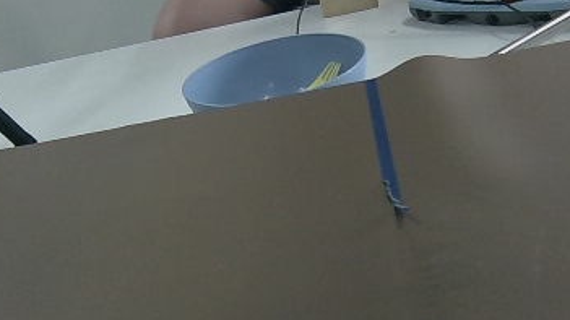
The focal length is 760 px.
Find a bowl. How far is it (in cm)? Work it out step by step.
Location: (280, 67)
Edge pixels: (184, 86), (364, 50)
Apparent span = √((364 - 184)² + (86 - 50)²) = 184 px
Real span ≈ 19.6 cm
Depth = focal length · real span / apparent span = 760 · 19.6 / 184 = 81.0 cm
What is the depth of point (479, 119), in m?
0.574
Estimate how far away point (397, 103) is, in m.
0.637
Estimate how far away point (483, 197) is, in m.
0.481
